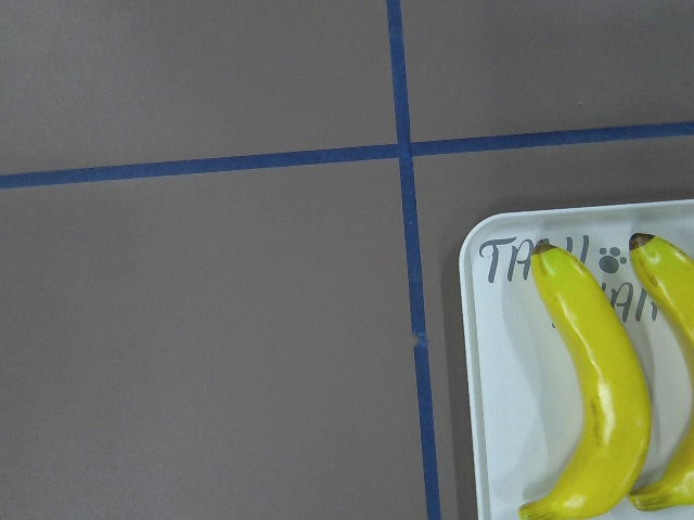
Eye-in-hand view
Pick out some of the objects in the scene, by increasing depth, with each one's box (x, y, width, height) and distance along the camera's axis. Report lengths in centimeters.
- yellow banana: [630, 233, 64, 277], 33.2 cm
- yellow banana: [519, 240, 132, 280], 33.4 cm
- white tray: [460, 200, 234, 320], 36.1 cm

